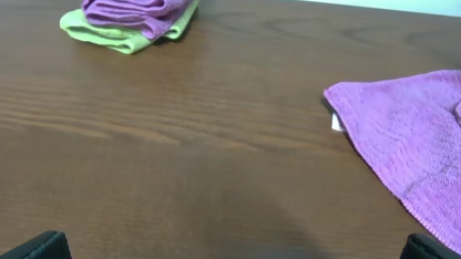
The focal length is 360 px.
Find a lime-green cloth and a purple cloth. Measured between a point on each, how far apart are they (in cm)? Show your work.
Lime-green cloth: at (124, 40), depth ≈ 42.0 cm
Purple cloth: at (116, 6), depth ≈ 40.9 cm
Difference across the image ≈ 3.7 cm
Depth difference = 42.0 - 40.9 = 1.1 cm
Total distance = √(difference across the image² + depth difference²) = √(3.7² + 1.1²) = 3.9 cm
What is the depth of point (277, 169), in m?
0.312
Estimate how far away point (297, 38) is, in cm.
49.5
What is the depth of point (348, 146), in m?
0.342
